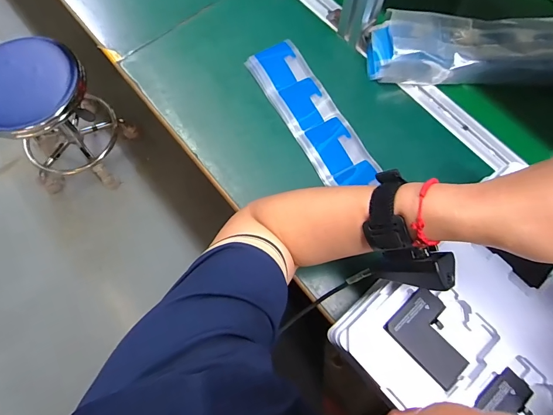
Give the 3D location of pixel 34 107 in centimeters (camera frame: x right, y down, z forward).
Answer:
(-64.7, -26.6, 91.4)

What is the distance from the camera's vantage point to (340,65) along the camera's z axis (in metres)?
0.53

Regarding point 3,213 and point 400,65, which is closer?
point 400,65

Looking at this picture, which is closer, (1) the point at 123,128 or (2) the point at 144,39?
(2) the point at 144,39

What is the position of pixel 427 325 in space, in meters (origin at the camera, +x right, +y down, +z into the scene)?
(0.146, 0.114, 0.346)

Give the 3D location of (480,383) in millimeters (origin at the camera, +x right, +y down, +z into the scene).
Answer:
(186, 160, 328)

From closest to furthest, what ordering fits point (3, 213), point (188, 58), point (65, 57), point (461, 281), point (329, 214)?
point (329, 214) < point (461, 281) < point (188, 58) < point (65, 57) < point (3, 213)

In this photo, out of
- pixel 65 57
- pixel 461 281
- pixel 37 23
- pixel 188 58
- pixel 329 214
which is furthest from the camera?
pixel 37 23

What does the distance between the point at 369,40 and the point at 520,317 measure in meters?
0.40

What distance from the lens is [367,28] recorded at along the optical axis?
0.51 metres

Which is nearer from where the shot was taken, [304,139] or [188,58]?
[304,139]

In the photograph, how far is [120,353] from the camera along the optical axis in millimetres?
209

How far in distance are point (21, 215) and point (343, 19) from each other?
1.25 metres

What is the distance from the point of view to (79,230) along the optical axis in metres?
1.22

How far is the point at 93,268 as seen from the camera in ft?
3.98

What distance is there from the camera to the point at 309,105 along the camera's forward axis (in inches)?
19.80

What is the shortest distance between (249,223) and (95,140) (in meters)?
1.18

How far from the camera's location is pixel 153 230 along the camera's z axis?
120.5 centimetres

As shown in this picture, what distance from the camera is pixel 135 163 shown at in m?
1.24

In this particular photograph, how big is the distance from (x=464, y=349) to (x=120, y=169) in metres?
1.17

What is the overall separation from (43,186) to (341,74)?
1.14 m

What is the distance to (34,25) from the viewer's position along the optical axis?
1.41 metres

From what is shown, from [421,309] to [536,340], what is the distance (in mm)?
104
